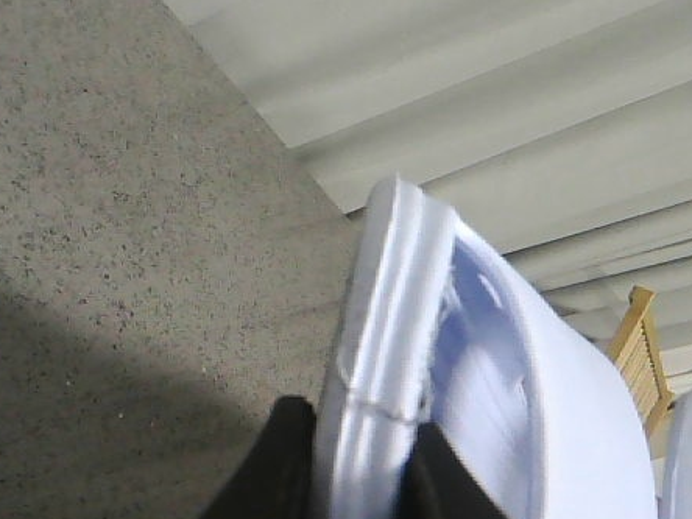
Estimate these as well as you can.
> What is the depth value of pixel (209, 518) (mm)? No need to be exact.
81 mm
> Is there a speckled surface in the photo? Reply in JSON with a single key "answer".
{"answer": "yes"}
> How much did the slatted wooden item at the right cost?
I can't tell its price from the photo.
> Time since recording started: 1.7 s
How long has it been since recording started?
1.7 seconds
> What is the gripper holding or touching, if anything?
A smooth white object
